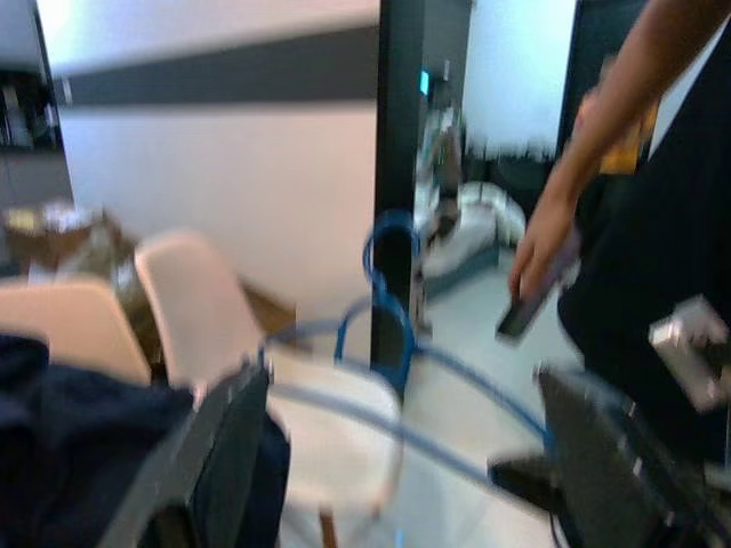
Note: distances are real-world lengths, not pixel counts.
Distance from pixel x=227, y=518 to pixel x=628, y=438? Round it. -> roughly 7 cm
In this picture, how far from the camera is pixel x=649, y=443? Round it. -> roughly 8 cm
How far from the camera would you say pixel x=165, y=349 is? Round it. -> roughly 84 cm
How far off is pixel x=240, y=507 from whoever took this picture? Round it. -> roughly 9 cm
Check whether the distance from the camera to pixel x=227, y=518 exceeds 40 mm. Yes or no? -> yes
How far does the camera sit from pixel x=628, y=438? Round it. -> roughly 8 cm
